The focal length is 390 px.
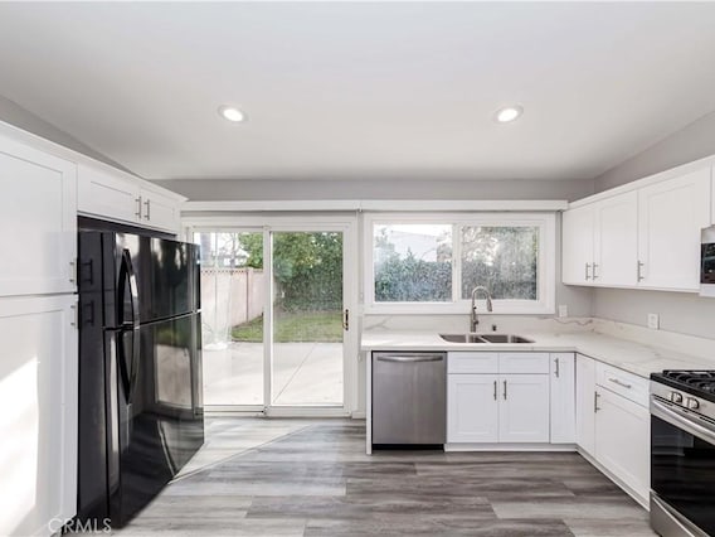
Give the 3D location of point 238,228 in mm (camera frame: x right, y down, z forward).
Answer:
(-1209, -406, 4013)

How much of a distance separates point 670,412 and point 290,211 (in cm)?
330

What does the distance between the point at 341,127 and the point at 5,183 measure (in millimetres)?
1932

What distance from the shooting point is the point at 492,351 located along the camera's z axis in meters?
3.06

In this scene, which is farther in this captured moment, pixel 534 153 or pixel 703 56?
pixel 534 153

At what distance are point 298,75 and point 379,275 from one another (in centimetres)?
213

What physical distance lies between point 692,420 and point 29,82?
403cm

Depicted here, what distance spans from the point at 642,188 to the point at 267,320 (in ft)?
11.1

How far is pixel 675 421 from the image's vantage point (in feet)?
6.24

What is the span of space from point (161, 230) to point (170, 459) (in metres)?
1.63

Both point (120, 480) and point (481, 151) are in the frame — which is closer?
point (120, 480)

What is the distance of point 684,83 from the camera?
2244mm

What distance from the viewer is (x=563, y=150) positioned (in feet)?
10.4

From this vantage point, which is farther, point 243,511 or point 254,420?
point 254,420

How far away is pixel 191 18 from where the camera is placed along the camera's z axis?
6.24 ft

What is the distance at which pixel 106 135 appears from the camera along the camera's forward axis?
301 cm

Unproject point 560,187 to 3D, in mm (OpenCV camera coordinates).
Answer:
(2041, -813, 3799)

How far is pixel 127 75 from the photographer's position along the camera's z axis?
2.32 meters

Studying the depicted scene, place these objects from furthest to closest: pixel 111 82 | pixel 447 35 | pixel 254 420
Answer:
1. pixel 254 420
2. pixel 111 82
3. pixel 447 35

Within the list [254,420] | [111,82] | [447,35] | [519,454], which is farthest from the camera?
[254,420]

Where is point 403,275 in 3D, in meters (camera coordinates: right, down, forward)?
(0.48, 0.07, 3.94)

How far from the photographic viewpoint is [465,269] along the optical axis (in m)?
3.89

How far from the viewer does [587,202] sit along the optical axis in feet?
10.7
